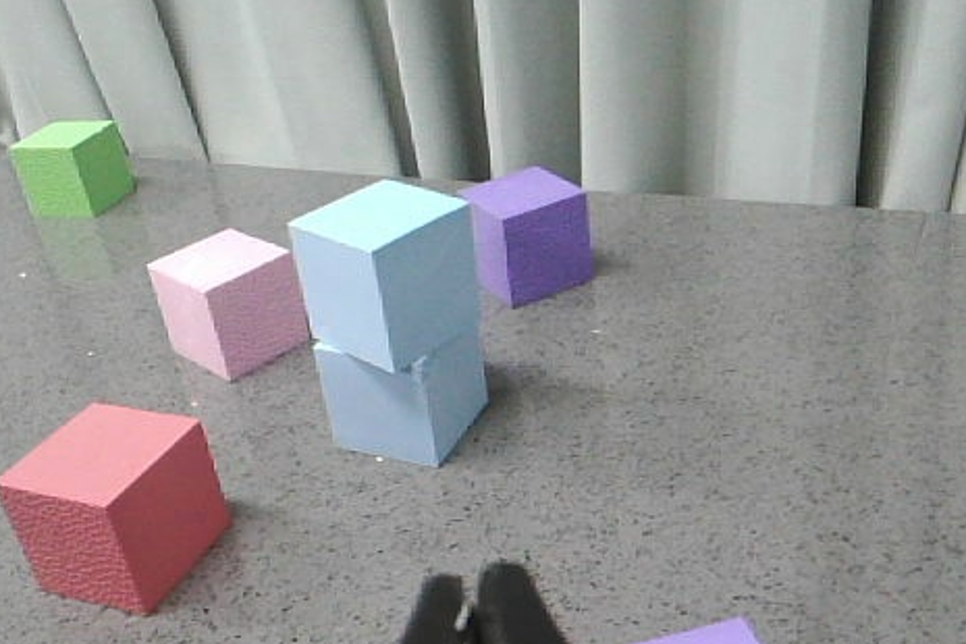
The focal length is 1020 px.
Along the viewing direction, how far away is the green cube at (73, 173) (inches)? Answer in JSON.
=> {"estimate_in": 32.2}
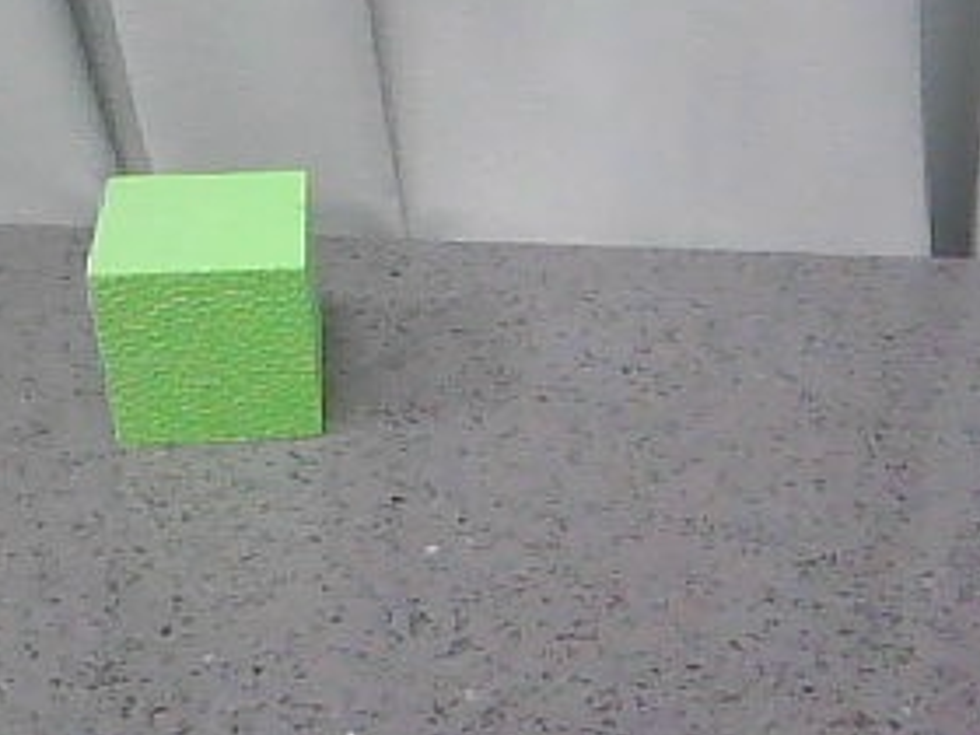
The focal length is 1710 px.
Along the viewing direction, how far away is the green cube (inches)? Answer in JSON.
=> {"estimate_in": 19.5}
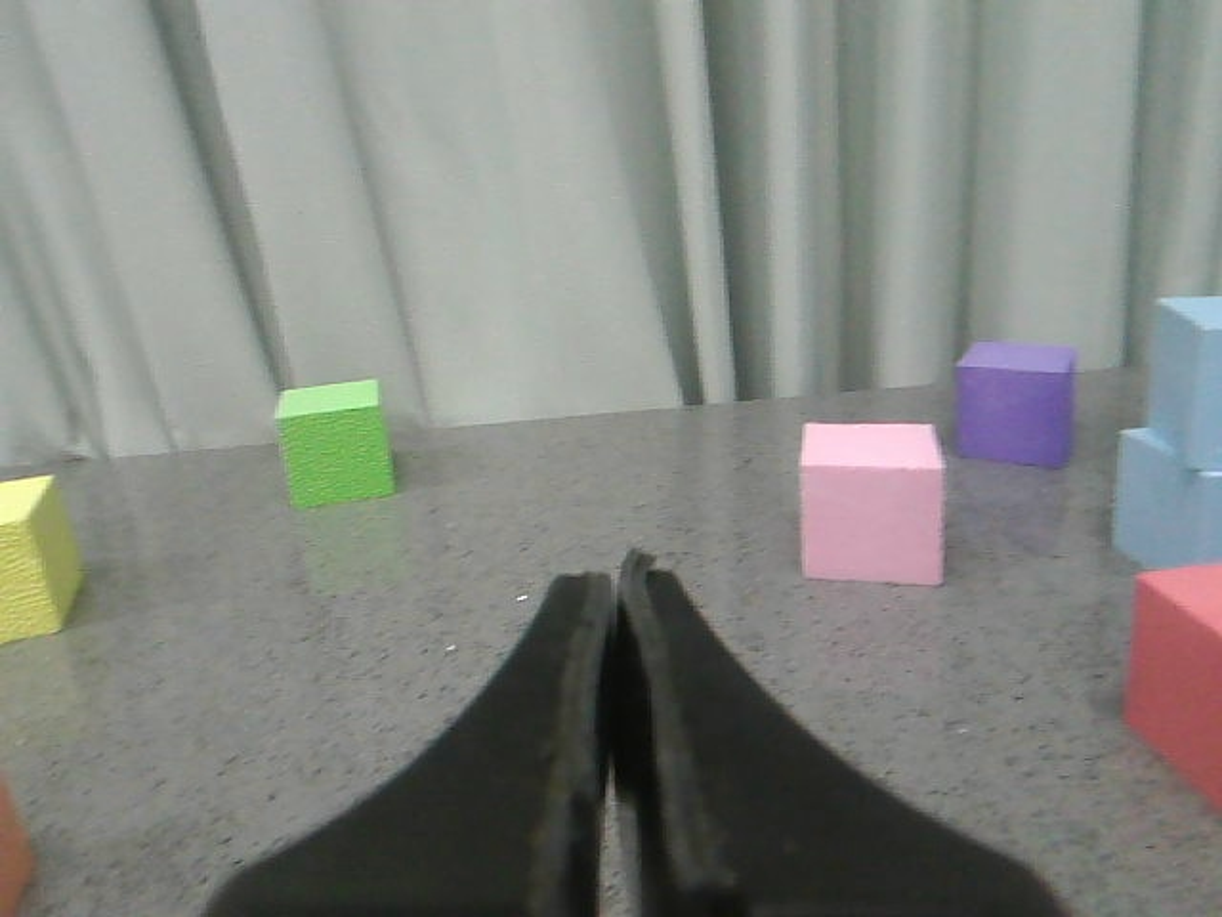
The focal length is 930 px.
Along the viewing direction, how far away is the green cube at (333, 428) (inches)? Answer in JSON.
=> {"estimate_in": 22.3}
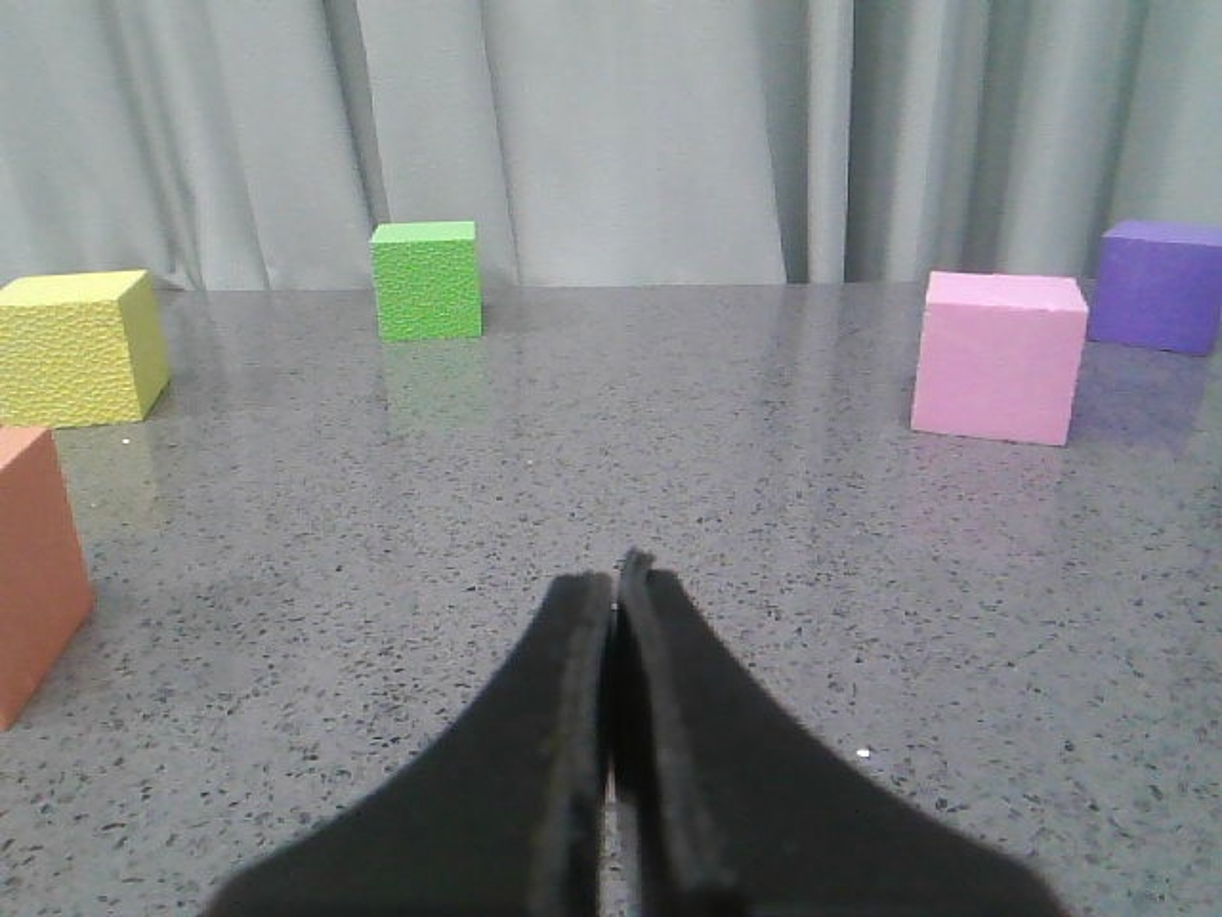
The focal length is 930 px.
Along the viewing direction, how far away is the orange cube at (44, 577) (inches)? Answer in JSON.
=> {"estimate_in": 10.7}
